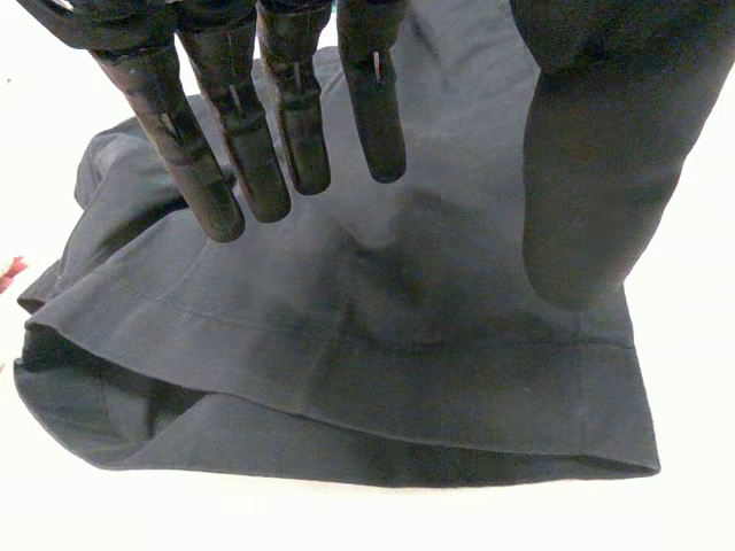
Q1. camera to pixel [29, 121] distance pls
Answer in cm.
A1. 67 cm

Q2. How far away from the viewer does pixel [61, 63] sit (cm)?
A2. 69 cm

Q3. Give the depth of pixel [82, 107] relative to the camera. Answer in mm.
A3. 716 mm

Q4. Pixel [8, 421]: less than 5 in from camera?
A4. no

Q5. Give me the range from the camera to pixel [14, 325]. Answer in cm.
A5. 41 cm

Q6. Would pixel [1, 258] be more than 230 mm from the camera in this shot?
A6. yes

